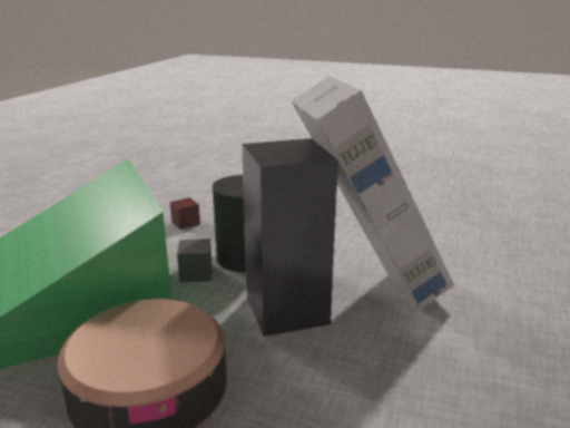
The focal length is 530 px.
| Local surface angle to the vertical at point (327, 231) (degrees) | 0 |
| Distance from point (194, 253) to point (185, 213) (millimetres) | 96 |
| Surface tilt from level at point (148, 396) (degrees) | 46 |
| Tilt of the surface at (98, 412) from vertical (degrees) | 0 |
